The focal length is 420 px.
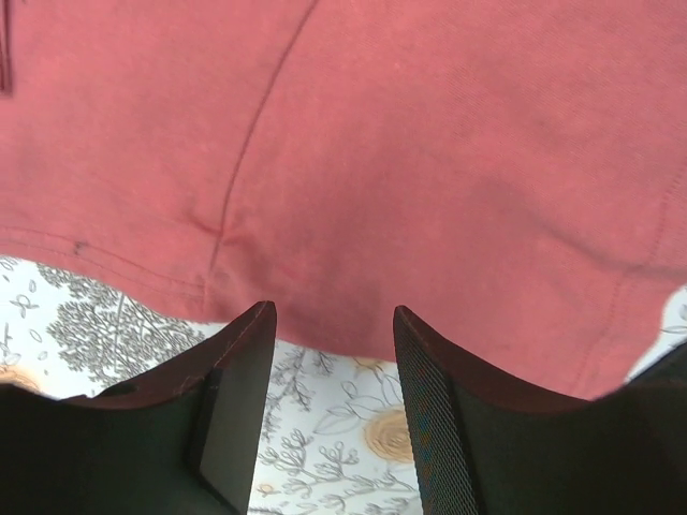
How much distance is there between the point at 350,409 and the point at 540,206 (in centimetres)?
12.4

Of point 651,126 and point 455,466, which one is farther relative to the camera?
point 651,126

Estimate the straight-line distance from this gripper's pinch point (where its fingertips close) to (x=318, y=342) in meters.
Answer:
0.04

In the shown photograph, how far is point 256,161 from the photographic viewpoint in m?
0.15

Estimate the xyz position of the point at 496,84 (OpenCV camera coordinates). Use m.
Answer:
(0.051, -0.055, 0.131)

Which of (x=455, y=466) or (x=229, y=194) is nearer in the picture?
(x=455, y=466)

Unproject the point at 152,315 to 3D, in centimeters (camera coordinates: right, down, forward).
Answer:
(-8.1, 2.4, 18.8)

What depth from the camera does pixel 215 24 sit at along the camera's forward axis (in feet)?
0.43

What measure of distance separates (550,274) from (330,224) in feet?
0.28

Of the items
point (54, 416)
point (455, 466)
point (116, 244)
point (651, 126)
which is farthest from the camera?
point (116, 244)

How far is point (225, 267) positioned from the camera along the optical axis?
6.59 inches

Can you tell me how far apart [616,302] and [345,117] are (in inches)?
4.94

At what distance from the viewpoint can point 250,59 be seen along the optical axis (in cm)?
13.4

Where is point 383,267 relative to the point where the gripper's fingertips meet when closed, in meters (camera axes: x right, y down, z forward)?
(0.020, -0.016, 0.014)

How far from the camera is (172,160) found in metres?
0.15

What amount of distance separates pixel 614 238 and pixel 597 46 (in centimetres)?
6.6

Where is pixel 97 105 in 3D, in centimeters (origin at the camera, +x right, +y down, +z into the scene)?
(-8.3, -5.4, 14.5)

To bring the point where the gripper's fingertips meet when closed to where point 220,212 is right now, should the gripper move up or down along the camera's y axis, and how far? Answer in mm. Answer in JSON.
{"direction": "up", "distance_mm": 36}

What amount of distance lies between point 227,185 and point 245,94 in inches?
1.28

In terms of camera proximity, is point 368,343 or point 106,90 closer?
point 106,90

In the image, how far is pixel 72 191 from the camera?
161mm

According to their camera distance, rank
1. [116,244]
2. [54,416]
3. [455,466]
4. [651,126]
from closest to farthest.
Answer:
[54,416] < [455,466] < [651,126] < [116,244]

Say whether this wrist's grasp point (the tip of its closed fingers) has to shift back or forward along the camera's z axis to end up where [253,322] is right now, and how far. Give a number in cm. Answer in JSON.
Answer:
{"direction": "back", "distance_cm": 2.8}

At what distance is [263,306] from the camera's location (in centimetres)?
13.9

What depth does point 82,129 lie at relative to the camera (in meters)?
0.15

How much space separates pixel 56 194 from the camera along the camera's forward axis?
162 millimetres

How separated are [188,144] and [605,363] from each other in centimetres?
18.8
